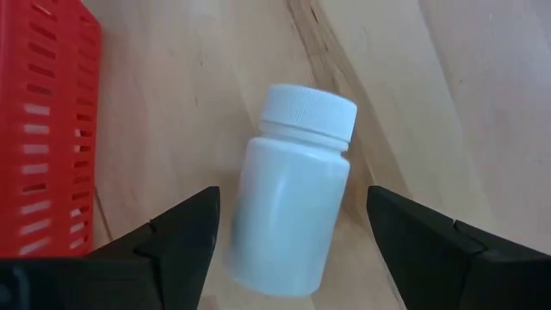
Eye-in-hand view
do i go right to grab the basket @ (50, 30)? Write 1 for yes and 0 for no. 0
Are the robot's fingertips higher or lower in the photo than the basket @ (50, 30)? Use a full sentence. The robot's fingertips are lower in the photo.
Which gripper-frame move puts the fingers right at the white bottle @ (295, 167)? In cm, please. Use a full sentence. I can touch the white bottle @ (295, 167) with my fingertips by moving 0.4 cm left, 1.8 cm up and 1.0 cm back.
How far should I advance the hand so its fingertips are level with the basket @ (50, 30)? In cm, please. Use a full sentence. Looking down the gripper's axis, the fingertips are behind the basket @ (50, 30) by 1.5 cm.
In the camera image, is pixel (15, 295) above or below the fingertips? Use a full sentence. Pixel (15, 295) appears below the fingertips in the camera image.
